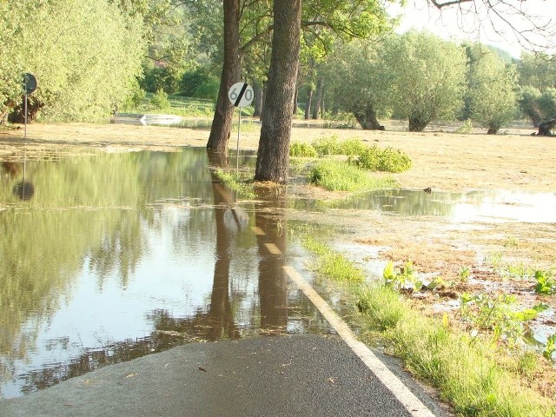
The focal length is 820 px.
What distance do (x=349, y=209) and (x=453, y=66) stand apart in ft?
177

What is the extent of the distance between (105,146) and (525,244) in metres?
21.8

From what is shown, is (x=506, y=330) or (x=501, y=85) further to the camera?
(x=501, y=85)

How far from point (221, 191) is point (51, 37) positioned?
868 inches

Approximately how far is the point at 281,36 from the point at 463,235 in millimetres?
7078

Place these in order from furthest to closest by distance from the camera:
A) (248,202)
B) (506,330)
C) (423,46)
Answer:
(423,46) → (248,202) → (506,330)

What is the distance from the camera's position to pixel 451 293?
8242 millimetres

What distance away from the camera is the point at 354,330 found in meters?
6.69

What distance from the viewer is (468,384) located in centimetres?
520

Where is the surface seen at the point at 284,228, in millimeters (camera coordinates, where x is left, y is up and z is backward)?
(-98, -293, -12320)

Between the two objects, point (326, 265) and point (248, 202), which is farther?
point (248, 202)

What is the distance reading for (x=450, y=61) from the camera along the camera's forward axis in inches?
2611

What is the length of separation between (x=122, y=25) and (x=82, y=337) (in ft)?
161

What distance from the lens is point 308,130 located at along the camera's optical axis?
55.9 m

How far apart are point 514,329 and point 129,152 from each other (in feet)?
74.9

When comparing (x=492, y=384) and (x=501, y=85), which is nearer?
(x=492, y=384)

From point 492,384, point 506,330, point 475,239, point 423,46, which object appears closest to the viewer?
point 492,384

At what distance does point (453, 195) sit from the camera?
1875 cm

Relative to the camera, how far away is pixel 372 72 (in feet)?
224

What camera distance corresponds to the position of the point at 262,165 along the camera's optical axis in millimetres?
18359

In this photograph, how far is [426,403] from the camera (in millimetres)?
5023

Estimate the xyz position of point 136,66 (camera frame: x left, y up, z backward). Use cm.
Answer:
(961, 967, -5600)

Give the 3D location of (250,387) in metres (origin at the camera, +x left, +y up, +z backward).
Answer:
(0.17, -1.13, -5.20)
